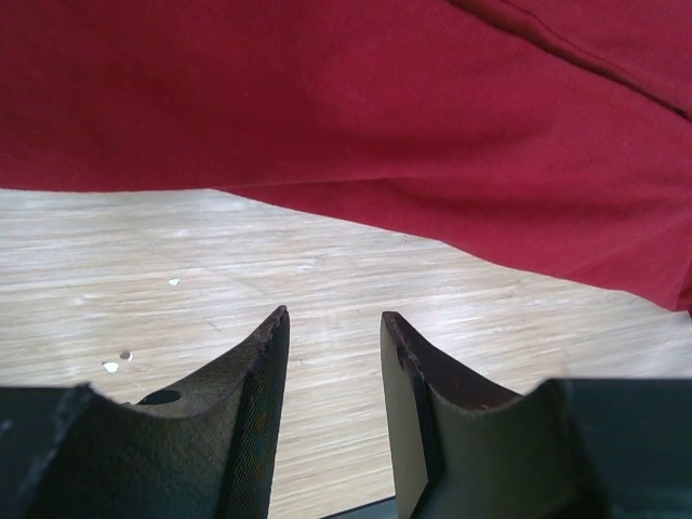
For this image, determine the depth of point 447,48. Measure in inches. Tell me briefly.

About 6.4in.

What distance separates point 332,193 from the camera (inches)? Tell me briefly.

7.2in from the camera.

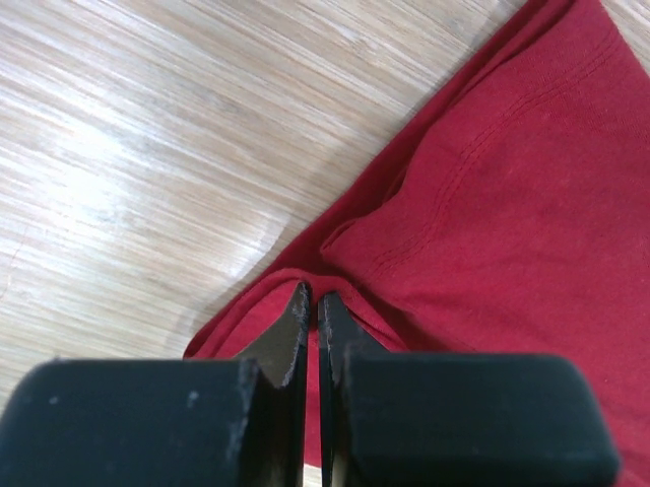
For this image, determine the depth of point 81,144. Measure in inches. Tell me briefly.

About 5.9in.

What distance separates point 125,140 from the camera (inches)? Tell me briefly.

6.0in from the camera.

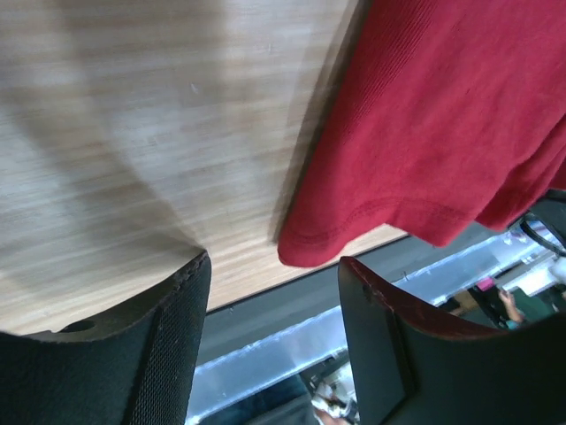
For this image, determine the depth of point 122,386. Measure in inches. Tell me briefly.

About 2.5in.

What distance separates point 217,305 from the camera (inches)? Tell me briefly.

8.1in from the camera.

